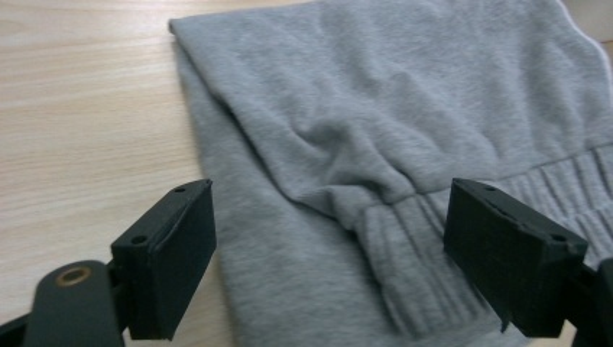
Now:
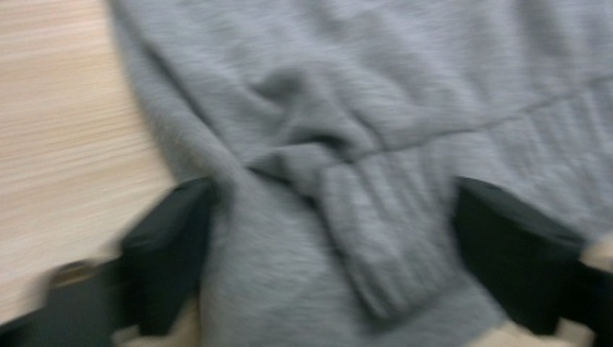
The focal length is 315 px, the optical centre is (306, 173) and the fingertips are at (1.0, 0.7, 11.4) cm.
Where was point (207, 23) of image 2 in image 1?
[262, 74]
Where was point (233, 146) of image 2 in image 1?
[284, 184]
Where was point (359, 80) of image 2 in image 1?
[394, 132]
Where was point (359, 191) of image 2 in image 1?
[396, 229]
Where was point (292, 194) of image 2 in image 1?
[337, 228]
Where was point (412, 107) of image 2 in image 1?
[442, 155]
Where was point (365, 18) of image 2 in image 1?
[397, 79]
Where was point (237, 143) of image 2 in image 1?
[288, 182]
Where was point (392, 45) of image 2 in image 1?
[421, 104]
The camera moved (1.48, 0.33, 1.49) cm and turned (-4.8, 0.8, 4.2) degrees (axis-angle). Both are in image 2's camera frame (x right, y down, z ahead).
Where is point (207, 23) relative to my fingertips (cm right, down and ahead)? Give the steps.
Same point in image 1: (262, 74)
Lens distortion: small
With the camera's turn undone = (262, 74) rotated by (4.8, -0.8, -4.2) degrees = (248, 48)
Parallax in x = 248 - 207 = 41 px
Pixels from centre = 248 - 306 = -58 px
Depth = (focal length × move right - pixels from centre × move ahead) / parallax = (315 × 1.48 - (-58) × 1.49) / 41 = (466.2 - (-86.42)) / 41 = 552.62 / 41 = 13.5 cm
Right of the camera = (x - centre x) × depth / focal length = (207 - 306) × 13.5 / 315 = -4.2 cm
Down from the camera = (y - centre y) × depth / focal length = (23 - 173) × 13.5 / 315 = -6.4 cm
From the fingertips = (right, down, depth) - fingertips = (-4.2, -6.4, 13.5) - (1.0, 0.7, 11.4) = (-5.2, -7.1, 2.1) cm
Would closing now pinch that exact spot? no
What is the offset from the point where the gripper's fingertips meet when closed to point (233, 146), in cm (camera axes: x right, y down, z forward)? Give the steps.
Same point in image 1: (284, 184)
Lens distortion: small
With the camera's turn undone = (284, 184) rotated by (4.8, -0.8, -4.2) degrees = (279, 159)
Parallax in x = 279 - 233 = 46 px
Pixels from centre = 279 - 306 = -27 px
Depth = (focal length × move right - pixels from centre × move ahead) / parallax = (315 × 1.48 - (-27) × 1.49) / 46 = (466.2 - (-40.23)) / 46 = 506.43 / 46 = 11.0 cm
Right of the camera = (x - centre x) × depth / focal length = (233 - 306) × 11.0 / 315 = -2.5 cm
Down from the camera = (y - centre y) × depth / focal length = (146 - 173) × 11.0 / 315 = -0.9 cm
From the fingertips = (right, down, depth) - fingertips = (-2.5, -0.9, 11.0) - (1.0, 0.7, 11.4) = (-3.5, -1.6, -0.4) cm
Would closing now pinch that exact spot? maybe
